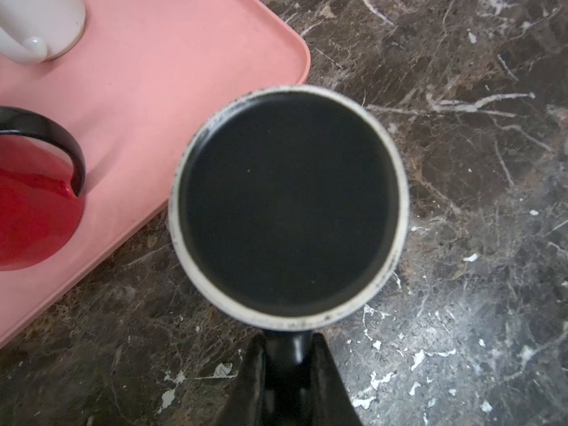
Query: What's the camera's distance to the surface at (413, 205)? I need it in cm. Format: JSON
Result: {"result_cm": 17.3}
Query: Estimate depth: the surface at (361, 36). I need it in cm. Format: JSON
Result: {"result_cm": 21.2}
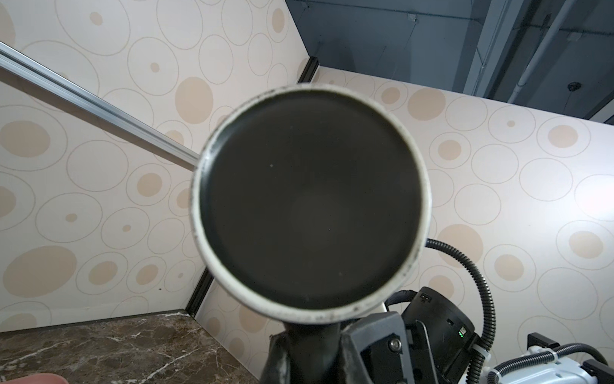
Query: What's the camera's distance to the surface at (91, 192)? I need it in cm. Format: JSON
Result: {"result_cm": 53.6}
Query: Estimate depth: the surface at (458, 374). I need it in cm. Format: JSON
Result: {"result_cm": 21.2}
